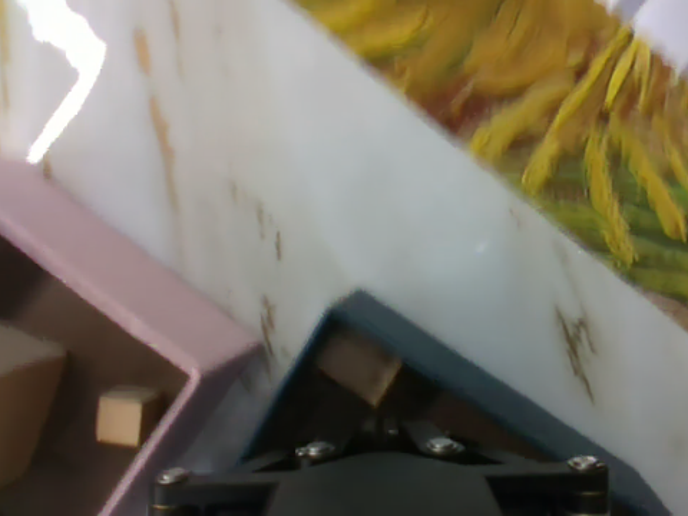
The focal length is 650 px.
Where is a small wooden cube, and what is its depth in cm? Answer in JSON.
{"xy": [131, 407], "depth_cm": 28.0}
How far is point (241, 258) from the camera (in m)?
0.297
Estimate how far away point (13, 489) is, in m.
0.310
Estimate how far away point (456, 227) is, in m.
0.288
